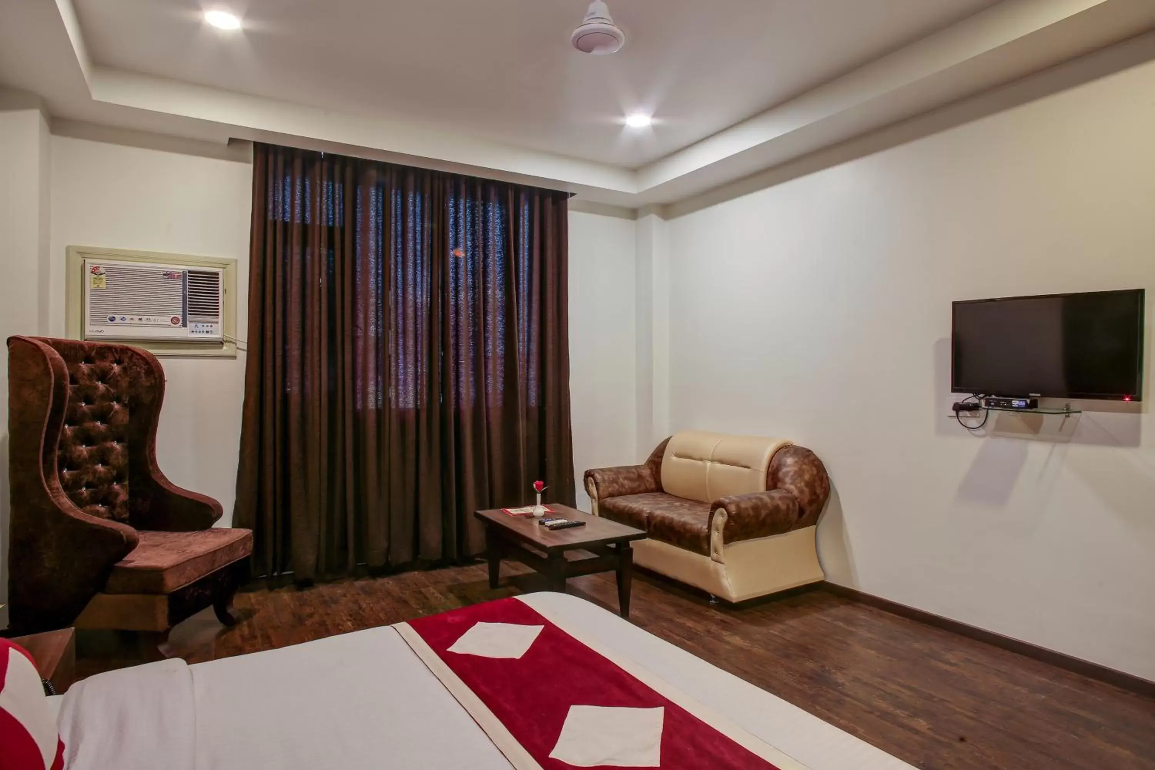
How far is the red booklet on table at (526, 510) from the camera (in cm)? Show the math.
Opposite edges: (502, 511), (552, 510)
Physical span ≈ 30.5 cm
Apparent span = √((552 - 502)² + (511 - 510)²) = 50 px
Focal length ≈ 650 px
Distance from the camera = focal length · physical span / apparent span = 650 · 30.5 / 50 = 396.5 cm
